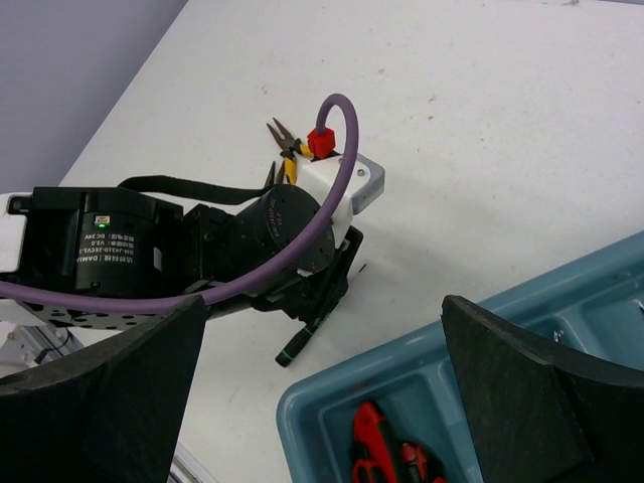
Question: How much do the fingers need to go left or right to get in line with the red pliers (millimetres)? A rough figure will do.
Answer: Right by 51 mm

Question: Need the left-right offset of the tray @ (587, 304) wrt the fingertips. Give it in millimetres. A rough figure will do.
Answer: Right by 213 mm

Question: depth from camera for the tray
Give it in millimetres. A rough figure will do.
Answer: 317 mm

